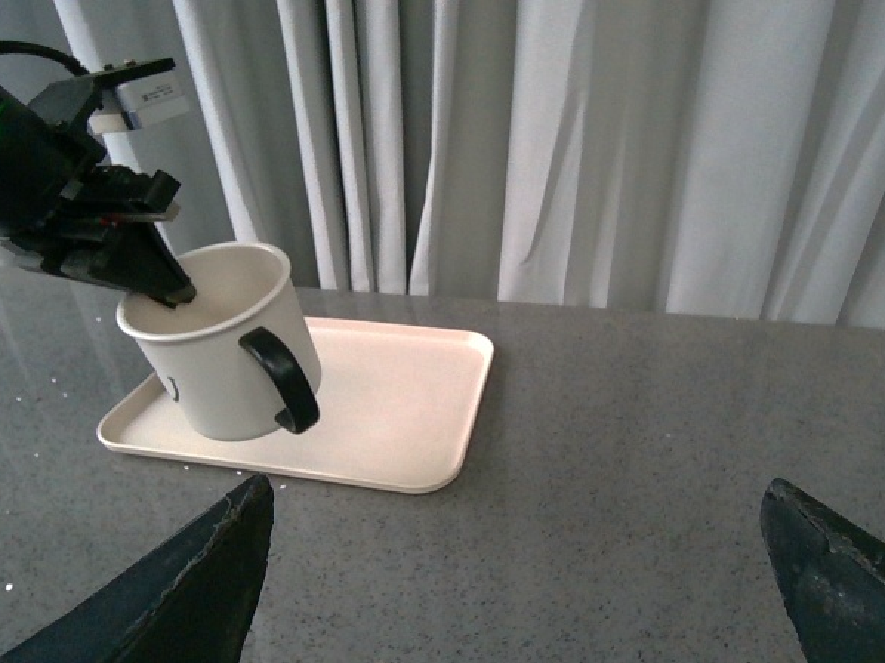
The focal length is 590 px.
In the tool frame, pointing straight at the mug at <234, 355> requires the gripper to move down.
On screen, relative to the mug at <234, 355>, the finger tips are lower.
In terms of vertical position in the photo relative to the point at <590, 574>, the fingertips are further up.
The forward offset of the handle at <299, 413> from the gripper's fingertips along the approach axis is 21.9 cm.
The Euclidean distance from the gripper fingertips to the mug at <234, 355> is 27.8 cm.
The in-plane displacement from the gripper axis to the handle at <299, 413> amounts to 11.2 cm to the left and 13.7 cm down.
